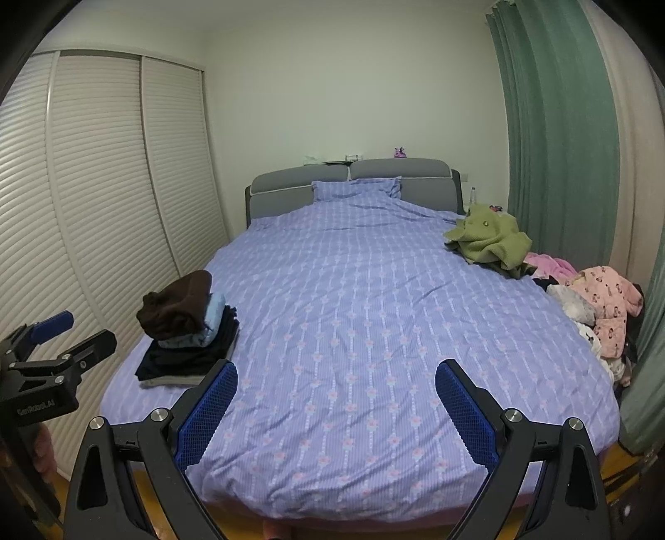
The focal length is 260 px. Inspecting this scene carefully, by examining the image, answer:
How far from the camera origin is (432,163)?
6.363ft

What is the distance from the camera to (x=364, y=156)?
2143 millimetres

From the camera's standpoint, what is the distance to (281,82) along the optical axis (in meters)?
1.849

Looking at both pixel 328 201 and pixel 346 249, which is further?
pixel 328 201

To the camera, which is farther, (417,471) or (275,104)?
(275,104)

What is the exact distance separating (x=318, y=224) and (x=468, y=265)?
994 mm

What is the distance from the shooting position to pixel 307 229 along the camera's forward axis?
1.647 m

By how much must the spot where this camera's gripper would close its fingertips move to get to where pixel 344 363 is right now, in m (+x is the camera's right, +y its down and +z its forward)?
(0.025, 0.172, 0.538)

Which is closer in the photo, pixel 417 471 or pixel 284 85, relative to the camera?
pixel 417 471

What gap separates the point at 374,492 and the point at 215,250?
2.557m

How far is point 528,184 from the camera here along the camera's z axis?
153.3 centimetres

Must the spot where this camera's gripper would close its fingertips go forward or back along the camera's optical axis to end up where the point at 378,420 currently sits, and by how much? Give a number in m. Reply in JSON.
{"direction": "forward", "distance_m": 0.384}

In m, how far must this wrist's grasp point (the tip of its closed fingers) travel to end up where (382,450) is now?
0.458

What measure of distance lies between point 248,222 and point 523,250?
212.6 cm

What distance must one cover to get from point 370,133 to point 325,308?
190.4 centimetres

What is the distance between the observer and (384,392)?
57.4 cm

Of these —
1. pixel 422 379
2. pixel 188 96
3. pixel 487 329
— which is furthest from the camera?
pixel 188 96

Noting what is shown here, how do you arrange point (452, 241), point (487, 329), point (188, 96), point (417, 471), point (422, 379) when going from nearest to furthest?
point (417, 471) → point (422, 379) → point (487, 329) → point (452, 241) → point (188, 96)

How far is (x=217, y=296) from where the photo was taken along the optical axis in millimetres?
720

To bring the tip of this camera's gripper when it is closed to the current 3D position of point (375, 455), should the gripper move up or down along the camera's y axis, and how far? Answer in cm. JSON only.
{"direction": "down", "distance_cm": 31.6}

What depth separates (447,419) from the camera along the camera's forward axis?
1.582ft

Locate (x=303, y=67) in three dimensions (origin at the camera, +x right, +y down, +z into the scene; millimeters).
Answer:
(-298, -2071, 1763)

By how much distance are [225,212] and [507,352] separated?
276.4cm

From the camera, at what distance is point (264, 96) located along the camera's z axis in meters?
1.924

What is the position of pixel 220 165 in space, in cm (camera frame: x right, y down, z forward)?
(-120.8, -126.5, 229.1)

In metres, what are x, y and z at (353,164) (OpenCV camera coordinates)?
(0.159, -1.067, 2.073)

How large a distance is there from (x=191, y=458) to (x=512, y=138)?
8.601ft
